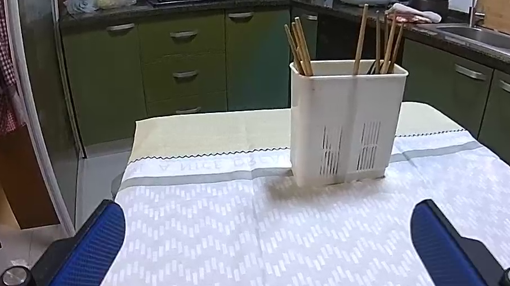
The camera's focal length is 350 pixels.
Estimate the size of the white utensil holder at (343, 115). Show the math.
Physical size ≈ 16.6 cm
Edges: (348, 60), (349, 181)
Size in pixels = √((349 - 348)² + (181 - 60)²) = 121 px
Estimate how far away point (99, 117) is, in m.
1.763
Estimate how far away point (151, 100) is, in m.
1.850
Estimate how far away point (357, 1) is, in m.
1.665
